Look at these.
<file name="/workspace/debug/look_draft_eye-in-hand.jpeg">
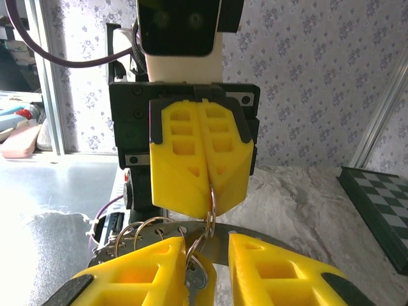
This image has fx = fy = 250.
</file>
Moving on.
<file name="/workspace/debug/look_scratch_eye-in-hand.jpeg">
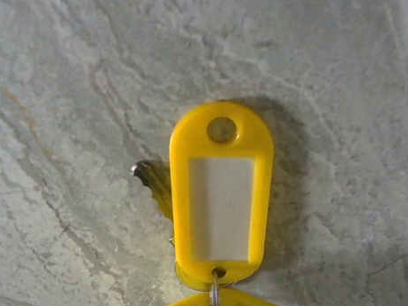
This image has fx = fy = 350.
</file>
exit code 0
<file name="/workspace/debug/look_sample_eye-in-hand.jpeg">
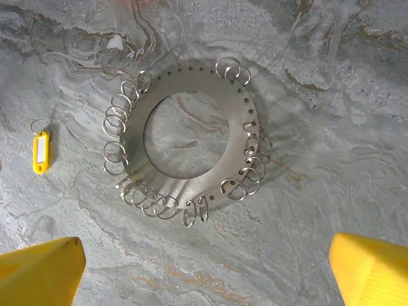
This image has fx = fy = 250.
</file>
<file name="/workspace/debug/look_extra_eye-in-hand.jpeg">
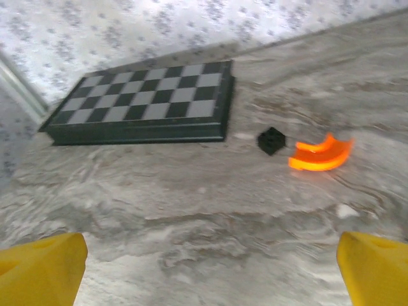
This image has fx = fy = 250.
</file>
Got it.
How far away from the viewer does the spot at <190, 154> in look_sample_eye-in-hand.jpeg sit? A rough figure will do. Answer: approx. 23cm
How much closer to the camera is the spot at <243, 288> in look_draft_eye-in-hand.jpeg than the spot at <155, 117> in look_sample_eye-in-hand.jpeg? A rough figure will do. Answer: 19cm
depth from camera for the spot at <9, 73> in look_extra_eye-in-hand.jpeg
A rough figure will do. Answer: approx. 56cm
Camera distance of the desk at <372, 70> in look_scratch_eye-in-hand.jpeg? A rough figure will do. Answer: approx. 7cm
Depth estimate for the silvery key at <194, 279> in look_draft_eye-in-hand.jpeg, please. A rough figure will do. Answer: approx. 10cm
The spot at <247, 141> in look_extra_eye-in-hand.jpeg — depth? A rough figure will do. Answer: approx. 39cm
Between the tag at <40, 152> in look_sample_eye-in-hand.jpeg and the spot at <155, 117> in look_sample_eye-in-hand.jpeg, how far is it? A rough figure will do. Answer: approx. 14cm
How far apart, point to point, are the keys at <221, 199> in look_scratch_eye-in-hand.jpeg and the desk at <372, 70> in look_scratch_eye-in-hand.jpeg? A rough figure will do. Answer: approx. 4cm
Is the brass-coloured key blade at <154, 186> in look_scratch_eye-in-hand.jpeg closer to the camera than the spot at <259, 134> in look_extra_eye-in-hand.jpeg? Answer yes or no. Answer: yes
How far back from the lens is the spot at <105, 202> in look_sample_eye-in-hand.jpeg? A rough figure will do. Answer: approx. 25cm
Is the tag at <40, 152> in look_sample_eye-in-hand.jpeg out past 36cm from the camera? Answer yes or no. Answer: no
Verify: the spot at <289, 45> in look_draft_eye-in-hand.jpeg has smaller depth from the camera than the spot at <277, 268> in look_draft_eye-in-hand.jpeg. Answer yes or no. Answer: no
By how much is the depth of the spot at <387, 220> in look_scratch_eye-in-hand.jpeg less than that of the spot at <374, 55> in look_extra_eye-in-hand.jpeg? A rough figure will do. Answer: 38cm
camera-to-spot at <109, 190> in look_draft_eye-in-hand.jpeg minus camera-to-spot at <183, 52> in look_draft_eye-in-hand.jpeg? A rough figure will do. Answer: approx. 45cm
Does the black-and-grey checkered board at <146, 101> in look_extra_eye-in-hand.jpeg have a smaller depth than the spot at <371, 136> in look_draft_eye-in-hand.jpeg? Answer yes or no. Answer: yes
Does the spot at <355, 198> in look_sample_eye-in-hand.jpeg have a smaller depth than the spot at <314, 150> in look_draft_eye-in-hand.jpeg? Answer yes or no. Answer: yes
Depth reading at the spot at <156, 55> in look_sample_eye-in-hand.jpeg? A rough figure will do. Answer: approx. 26cm
